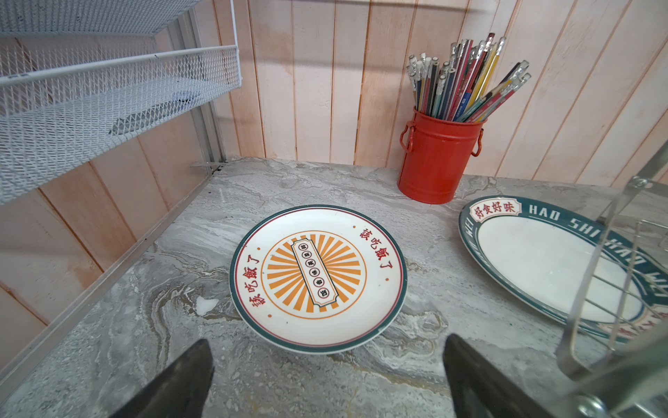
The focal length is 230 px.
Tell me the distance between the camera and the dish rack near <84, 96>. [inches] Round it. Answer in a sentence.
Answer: The z-distance from the camera to the dish rack near <84, 96> is 6 in.
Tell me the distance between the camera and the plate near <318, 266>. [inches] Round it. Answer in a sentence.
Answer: The z-distance from the camera to the plate near <318, 266> is 10 in.
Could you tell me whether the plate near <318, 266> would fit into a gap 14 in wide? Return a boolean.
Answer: true
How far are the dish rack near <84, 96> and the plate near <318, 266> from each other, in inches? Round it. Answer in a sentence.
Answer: Between the dish rack near <84, 96> and the plate near <318, 266>, the distance is 9 in.
